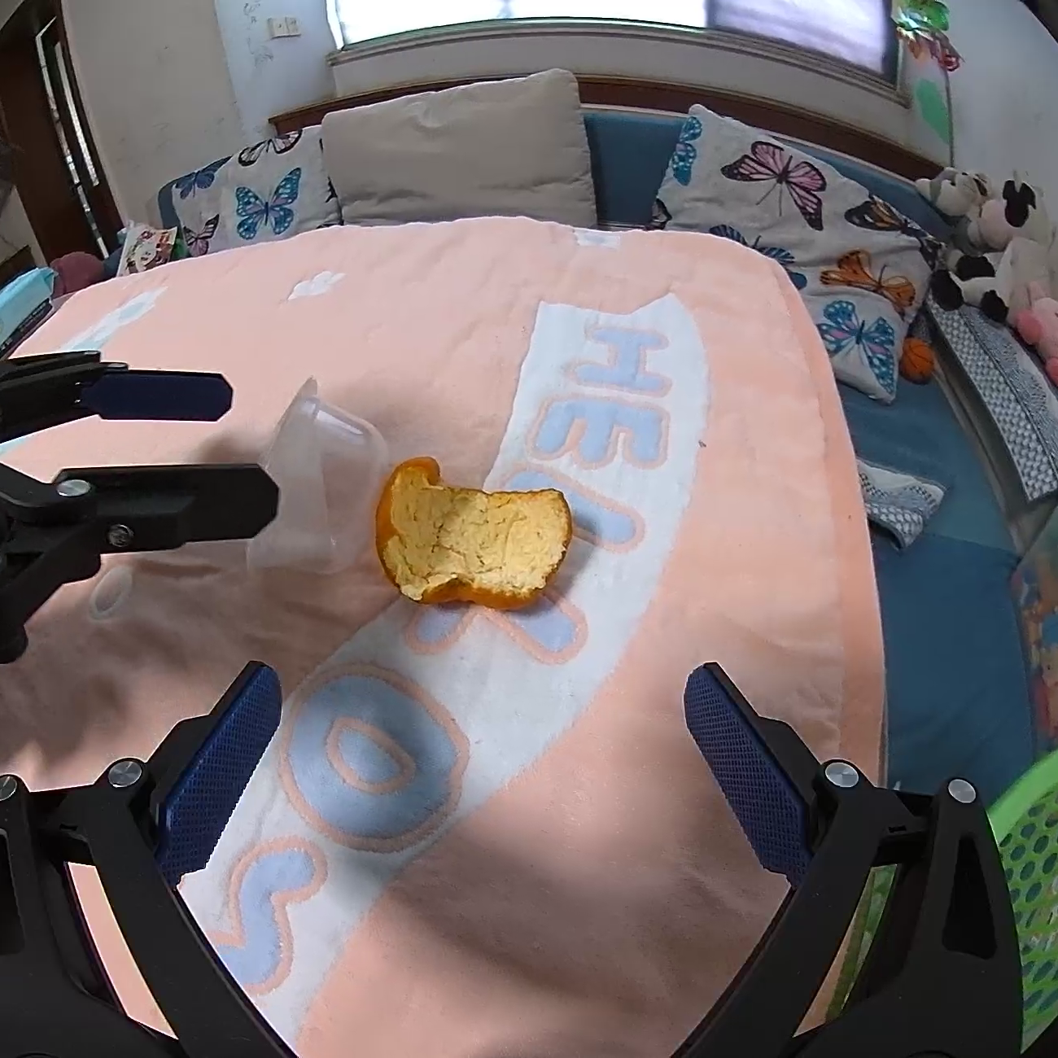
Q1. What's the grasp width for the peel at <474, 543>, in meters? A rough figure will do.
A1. 0.06 meters or so.

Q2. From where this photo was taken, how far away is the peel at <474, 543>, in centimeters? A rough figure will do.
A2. Roughly 16 centimeters from the viewpoint.

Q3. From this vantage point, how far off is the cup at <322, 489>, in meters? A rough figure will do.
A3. The cup at <322, 489> sits about 0.14 meters away.

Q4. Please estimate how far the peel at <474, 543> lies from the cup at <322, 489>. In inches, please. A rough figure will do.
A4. It's about 2 inches.

